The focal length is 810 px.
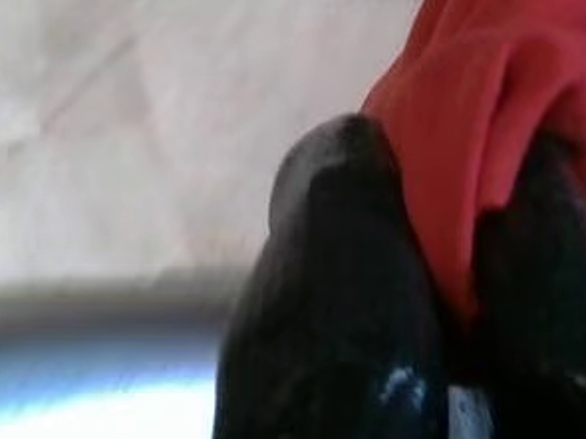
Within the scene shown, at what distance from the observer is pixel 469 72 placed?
2.62 inches

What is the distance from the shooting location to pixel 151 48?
79.6 cm

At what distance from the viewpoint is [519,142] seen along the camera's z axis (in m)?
0.064

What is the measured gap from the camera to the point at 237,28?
77.5cm

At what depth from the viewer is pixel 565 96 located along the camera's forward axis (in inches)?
2.70

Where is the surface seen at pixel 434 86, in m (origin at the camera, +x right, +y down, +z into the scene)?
(0.012, -0.012, 0.068)

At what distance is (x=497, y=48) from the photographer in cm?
6.7

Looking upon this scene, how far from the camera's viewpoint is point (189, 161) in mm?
765

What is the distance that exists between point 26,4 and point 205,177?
0.906 ft

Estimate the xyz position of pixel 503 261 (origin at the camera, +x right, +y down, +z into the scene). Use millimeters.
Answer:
(15, 3, 59)

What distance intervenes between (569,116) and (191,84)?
73.0 cm

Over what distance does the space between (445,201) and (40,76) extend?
2.670ft

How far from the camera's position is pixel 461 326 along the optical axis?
0.203 ft

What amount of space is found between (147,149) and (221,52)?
11.8 centimetres

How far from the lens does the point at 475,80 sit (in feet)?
0.215

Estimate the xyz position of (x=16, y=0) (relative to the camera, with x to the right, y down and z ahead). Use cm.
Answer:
(-28.8, -22.9, 82.8)
